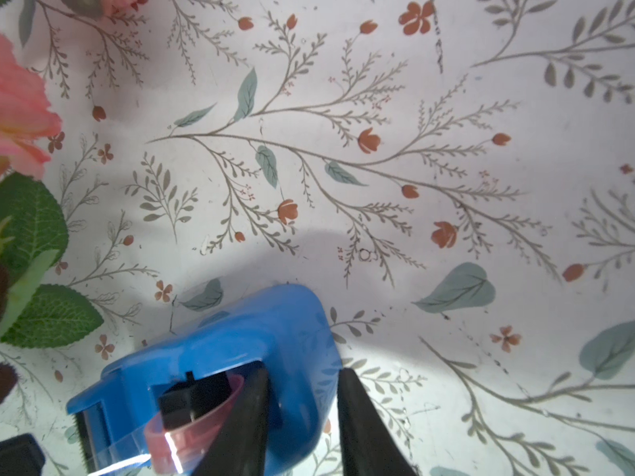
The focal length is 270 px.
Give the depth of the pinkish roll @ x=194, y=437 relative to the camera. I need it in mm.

84 millimeters

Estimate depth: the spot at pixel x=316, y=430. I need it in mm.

88 millimeters

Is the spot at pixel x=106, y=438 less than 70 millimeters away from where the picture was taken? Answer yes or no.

no

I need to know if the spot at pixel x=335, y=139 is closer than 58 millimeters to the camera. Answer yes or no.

no

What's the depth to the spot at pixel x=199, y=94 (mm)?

154 millimeters

